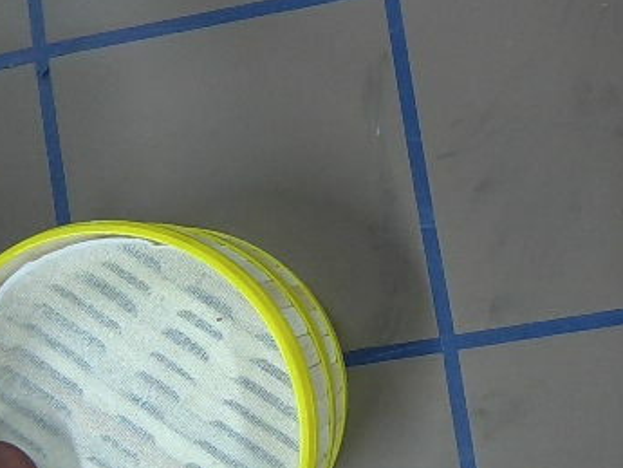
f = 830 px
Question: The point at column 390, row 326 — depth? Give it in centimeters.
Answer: 54.1 centimeters

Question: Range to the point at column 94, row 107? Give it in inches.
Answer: 23.0 inches

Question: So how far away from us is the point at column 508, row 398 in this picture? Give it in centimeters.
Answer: 52.5 centimeters

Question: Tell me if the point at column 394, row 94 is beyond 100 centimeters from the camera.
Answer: no

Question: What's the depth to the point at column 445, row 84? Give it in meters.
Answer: 0.540 meters

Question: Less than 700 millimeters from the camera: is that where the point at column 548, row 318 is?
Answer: yes

